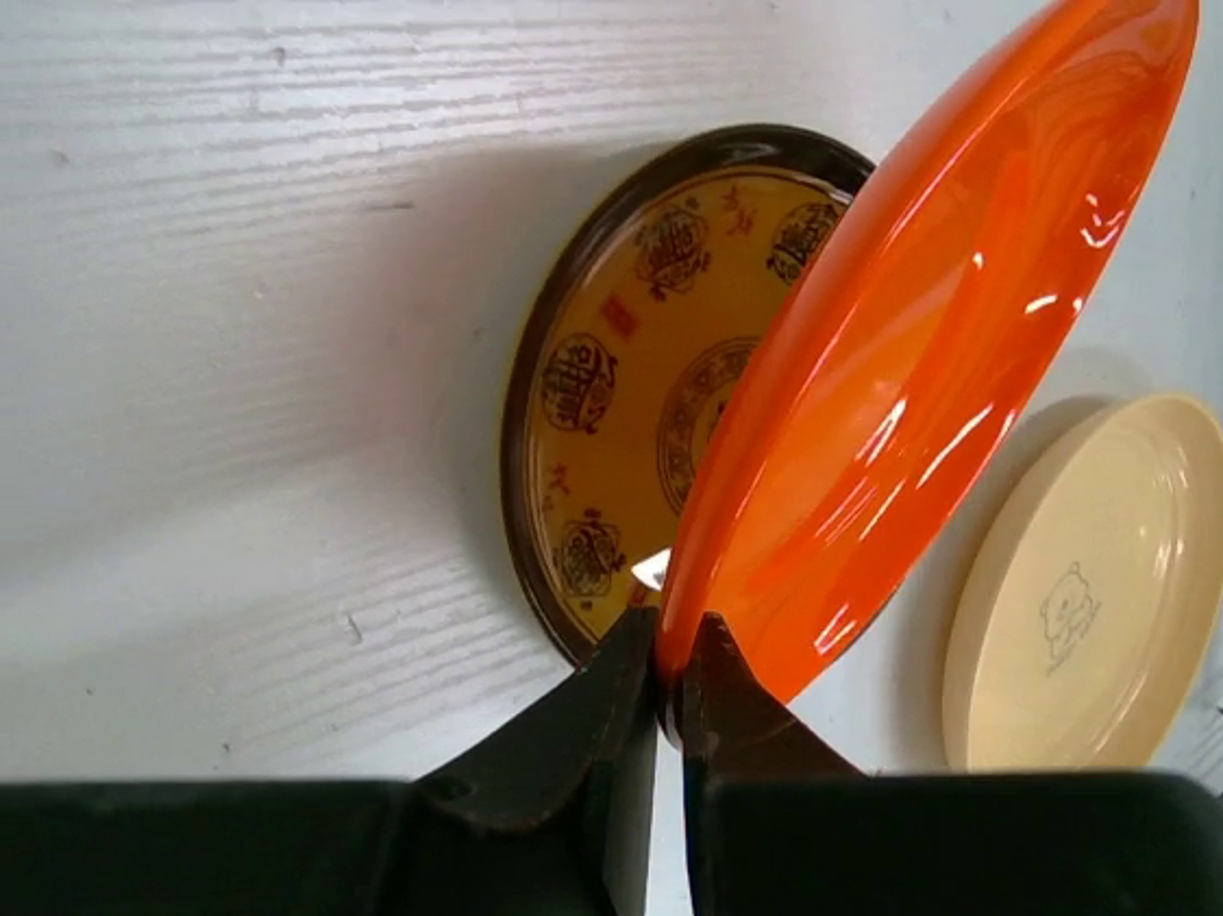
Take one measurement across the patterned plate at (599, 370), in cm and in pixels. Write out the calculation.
True span: about 11.7 cm
Edges: (525, 590), (758, 127)
Span in the image = sqrt((758 - 525)^2 + (590 - 127)^2) = 518 px
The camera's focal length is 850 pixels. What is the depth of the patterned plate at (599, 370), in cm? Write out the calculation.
Distance from the camera = focal length * true span / span in the image = 850 * 11.7 / 518 = 19.2 cm
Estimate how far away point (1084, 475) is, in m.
0.34
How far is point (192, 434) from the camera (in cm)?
15.4
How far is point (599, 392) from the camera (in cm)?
20.0
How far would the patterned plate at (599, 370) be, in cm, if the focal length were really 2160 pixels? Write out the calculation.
Distance from the camera = focal length * true span / span in the image = 2160 * 11.7 / 518 = 48.8 cm
